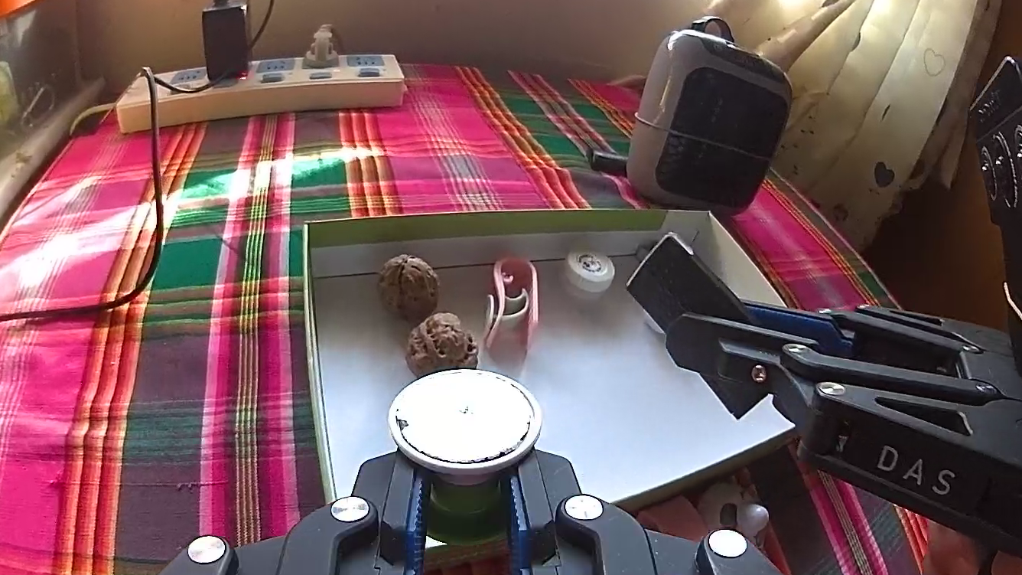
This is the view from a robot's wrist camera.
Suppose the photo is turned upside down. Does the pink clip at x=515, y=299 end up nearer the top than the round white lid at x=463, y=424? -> no
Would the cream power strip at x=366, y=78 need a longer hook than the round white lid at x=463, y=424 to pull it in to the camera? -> yes
